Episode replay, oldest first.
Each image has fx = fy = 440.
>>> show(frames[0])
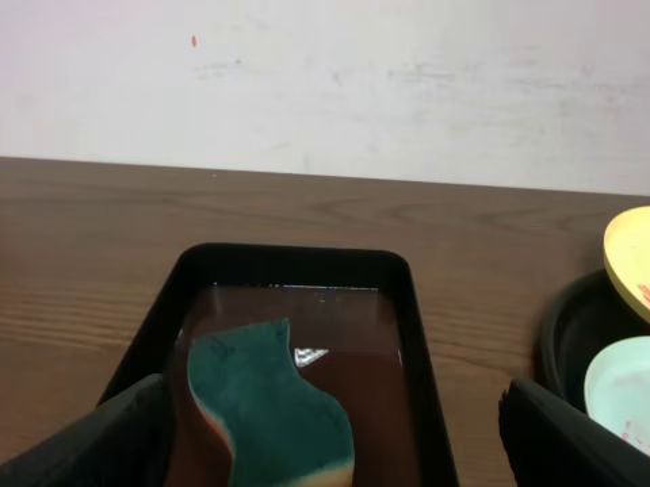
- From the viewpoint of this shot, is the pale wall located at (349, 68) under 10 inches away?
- no
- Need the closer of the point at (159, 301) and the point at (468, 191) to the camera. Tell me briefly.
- The point at (159, 301) is the nearer one.
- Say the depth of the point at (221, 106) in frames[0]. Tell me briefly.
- Looks like 22.0 inches.
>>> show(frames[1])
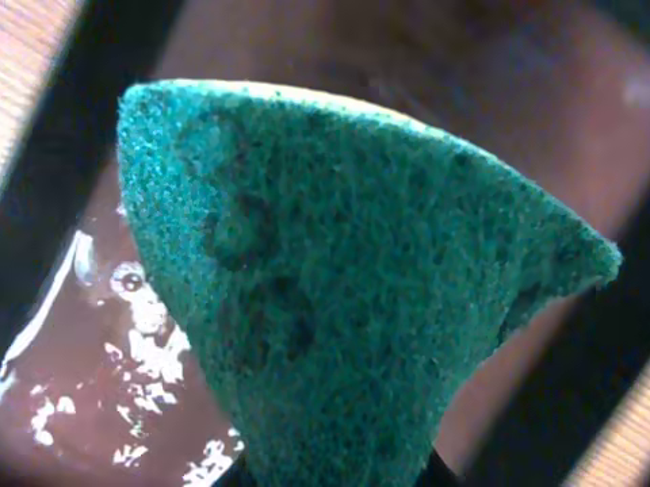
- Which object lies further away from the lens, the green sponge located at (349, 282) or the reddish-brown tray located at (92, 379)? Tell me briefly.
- The reddish-brown tray sits farther back.
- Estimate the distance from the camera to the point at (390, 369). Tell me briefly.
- Somewhere near 2.3 inches.
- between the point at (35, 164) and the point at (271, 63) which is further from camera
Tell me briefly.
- The point at (271, 63), I'd say.
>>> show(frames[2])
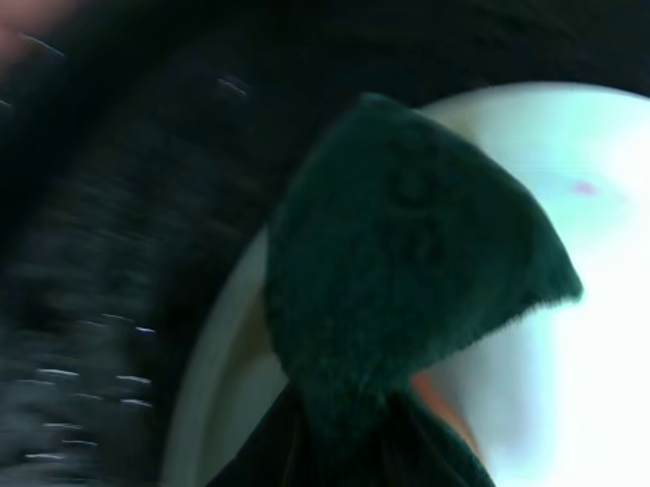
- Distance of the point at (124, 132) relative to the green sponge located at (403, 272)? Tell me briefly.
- About 3.0 inches.
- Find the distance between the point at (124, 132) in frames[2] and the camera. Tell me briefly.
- Roughly 4.2 inches from the viewpoint.
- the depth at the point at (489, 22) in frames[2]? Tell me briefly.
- That's 4.9 inches.
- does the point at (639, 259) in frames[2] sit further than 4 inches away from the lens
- yes
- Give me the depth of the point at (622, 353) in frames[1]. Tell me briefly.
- 5.7 inches from the camera.
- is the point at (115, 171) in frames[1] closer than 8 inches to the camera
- yes
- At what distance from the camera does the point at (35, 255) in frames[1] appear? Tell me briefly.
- It's 5.3 inches away.
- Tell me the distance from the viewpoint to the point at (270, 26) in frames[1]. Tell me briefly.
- I'd estimate 5.4 inches.
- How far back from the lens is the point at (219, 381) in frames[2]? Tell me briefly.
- About 4.1 inches from the camera.
